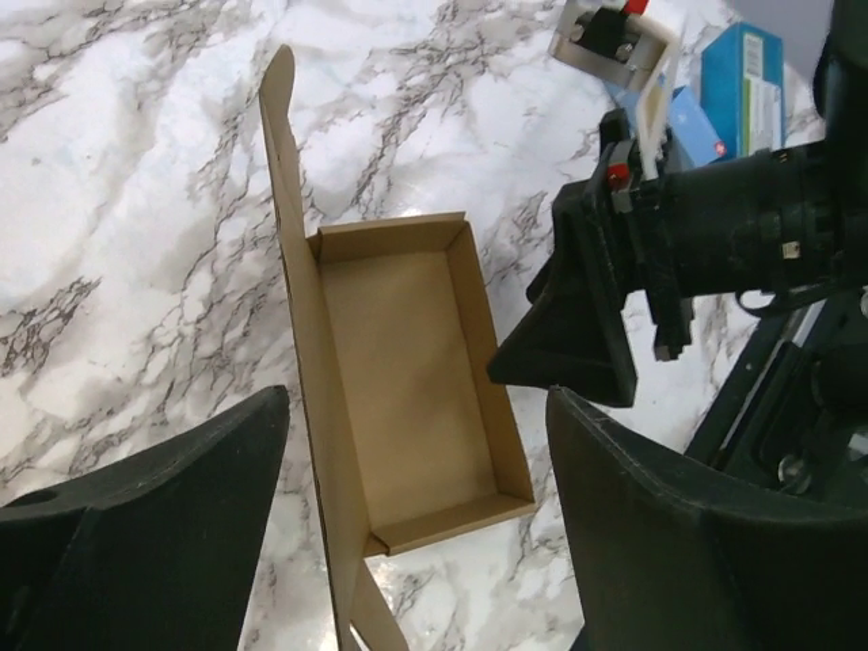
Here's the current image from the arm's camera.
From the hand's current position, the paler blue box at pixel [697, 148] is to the right.
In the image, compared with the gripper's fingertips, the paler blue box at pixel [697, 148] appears higher.
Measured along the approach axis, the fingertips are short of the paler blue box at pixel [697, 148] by 294 mm.
